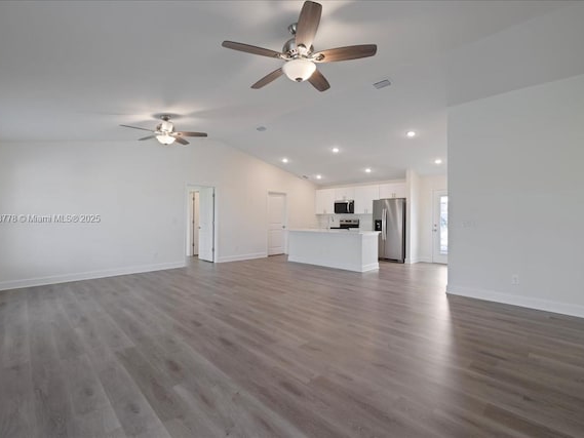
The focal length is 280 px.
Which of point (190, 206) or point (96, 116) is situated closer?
point (96, 116)

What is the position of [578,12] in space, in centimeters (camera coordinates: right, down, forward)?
(263, -189, 256)

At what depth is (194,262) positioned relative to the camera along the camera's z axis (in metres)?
7.98

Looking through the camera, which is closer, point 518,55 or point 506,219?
point 518,55

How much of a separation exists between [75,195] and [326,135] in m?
5.27

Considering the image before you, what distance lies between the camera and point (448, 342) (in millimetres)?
2773

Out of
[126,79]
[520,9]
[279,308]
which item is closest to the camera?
[520,9]

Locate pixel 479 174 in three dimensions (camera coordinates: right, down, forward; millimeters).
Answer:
(2861, -670, 4274)

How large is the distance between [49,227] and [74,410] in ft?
16.1

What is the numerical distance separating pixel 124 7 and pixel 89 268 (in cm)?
552

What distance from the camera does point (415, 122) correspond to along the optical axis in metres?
5.17

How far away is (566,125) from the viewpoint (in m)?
3.57

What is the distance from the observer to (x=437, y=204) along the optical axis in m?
7.84

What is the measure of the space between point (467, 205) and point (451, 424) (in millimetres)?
3570

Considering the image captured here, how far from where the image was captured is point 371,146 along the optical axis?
650cm

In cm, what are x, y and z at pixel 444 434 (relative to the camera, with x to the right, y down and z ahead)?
(86, 122, 159)

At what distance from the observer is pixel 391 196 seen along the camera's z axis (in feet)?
27.0

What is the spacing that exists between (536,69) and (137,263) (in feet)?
25.1

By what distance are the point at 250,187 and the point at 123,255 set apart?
3810 mm

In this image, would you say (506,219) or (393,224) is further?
(393,224)

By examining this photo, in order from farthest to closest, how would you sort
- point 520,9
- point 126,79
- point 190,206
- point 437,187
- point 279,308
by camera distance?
point 190,206 > point 437,187 > point 279,308 > point 126,79 > point 520,9

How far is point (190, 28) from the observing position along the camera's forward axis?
228 cm

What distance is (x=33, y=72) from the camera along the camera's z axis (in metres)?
2.57
